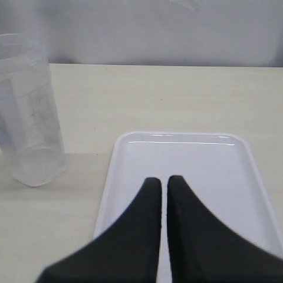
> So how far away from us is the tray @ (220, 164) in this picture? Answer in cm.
40.5 cm
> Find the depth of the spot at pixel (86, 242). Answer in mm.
317 mm
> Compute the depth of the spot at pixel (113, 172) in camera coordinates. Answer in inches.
15.2 in
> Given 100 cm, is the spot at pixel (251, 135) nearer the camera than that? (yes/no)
Yes
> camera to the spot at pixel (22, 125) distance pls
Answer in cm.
32.2 cm
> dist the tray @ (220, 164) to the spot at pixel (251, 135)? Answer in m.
0.097 m
